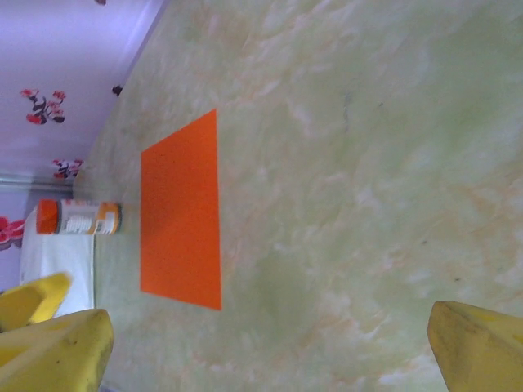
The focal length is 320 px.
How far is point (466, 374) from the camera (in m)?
0.078
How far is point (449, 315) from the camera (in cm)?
8.4
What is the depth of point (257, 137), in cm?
26.9
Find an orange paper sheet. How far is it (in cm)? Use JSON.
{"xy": [178, 207], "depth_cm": 36.7}
